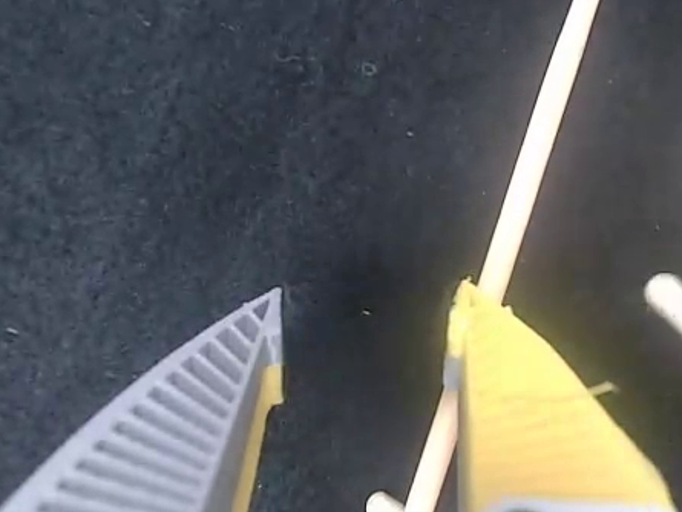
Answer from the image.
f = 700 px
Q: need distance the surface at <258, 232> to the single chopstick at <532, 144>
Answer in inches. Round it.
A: Around 2 inches.
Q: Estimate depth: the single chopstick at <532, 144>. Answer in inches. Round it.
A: Around 5 inches.
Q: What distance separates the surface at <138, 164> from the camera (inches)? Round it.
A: Around 5 inches.
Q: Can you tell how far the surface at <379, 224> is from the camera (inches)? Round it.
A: Around 6 inches.
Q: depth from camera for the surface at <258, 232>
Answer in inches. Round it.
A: Around 6 inches.
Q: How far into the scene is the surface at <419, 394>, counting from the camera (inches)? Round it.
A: Around 6 inches.
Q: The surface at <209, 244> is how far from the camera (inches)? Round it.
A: Around 6 inches.
